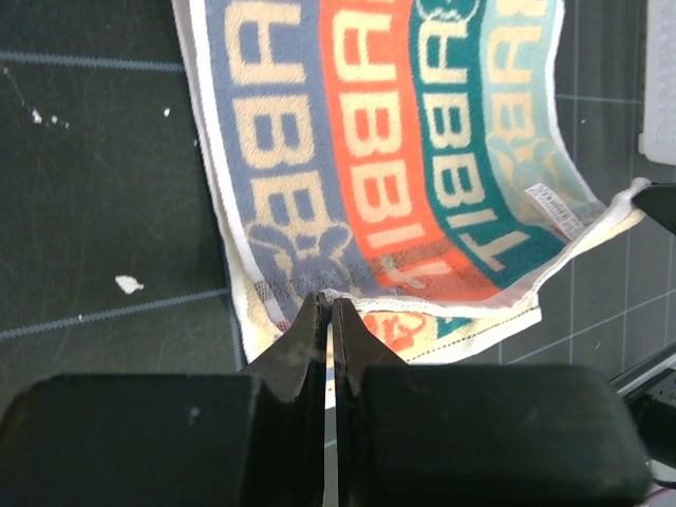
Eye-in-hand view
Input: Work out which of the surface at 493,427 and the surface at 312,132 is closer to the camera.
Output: the surface at 493,427
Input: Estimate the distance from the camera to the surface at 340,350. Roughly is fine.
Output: about 4 inches
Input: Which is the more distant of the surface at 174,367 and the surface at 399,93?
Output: the surface at 399,93
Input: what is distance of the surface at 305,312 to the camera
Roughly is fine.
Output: about 5 inches
